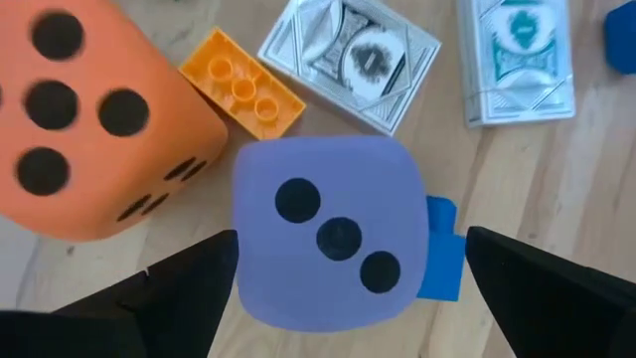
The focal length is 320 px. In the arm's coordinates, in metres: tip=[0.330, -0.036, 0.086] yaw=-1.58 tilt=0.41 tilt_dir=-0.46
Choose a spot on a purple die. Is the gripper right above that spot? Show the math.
Purple die: at (328, 229)
Spot straight below the gripper: (340, 233)
Gap right in the image ~ -0.005 m
Gap up in the image ~ 0.002 m
Image right, in the arm's axes = (cos(yaw), sin(yaw)) = (cos(-1.58), sin(-1.58)) = (-0.009, -1.000)
Image up, in the arm's axes = (-sin(yaw), cos(yaw)) = (1.000, -0.009)
Move = gap right * image right + gap up * image up = -0.005 * (-0.009, -1.000) + 0.002 * (1.000, -0.009) = (0.002, 0.005) m
Target = tip + move = (0.330, -0.036) + (0.002, 0.005) = (0.332, -0.031) m
Length of the move = sqrt(0.002**2 + 0.005**2) = 0.005 m
Lined up (within 0.02 m)? 0.005 < 0.02, so yes
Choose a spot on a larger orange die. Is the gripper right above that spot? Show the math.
Larger orange die: at (89, 128)
Spot straight below the gripper: (340, 233)
Gap right in the image ~ -0.087 m
Gap up in the image ~ 0.038 m
Image right, in the arm's axes = (cos(yaw), sin(yaw)) = (cos(-1.58), sin(-1.58)) = (-0.009, -1.000)
Image up, in the arm's axes = (-sin(yaw), cos(yaw)) = (1.000, -0.009)
Move = gap right * image right + gap up * image up = -0.087 * (-0.009, -1.000) + 0.038 * (1.000, -0.009) = (0.039, 0.087) m
Target = tip + move = (0.330, -0.036) + (0.039, 0.087) = (0.369, 0.051) m
Length of the move = sqrt(0.039**2 + 0.087**2) = 0.095 m
Lined up (within 0.02 m)? 0.095 >= 0.02, so no
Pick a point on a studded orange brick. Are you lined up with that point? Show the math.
Studded orange brick: at (244, 94)
Spot straight below the gripper: (340, 233)
Gap right in the image ~ -0.039 m
Gap up in the image ~ 0.068 m
Image right, in the arm's axes = (cos(yaw), sin(yaw)) = (cos(-1.58), sin(-1.58)) = (-0.009, -1.000)
Image up, in the arm's axes = (-sin(yaw), cos(yaw)) = (1.000, -0.009)
Move = gap right * image right + gap up * image up = -0.039 * (-0.009, -1.000) + 0.068 * (1.000, -0.009) = (0.068, 0.038) m
Target = tip + move = (0.330, -0.036) + (0.068, 0.038) = (0.398, 0.002) m
Length of the move = sqrt(0.068**2 + 0.038**2) = 0.078 m
Lined up (within 0.02 m)? 0.078 >= 0.02, so no
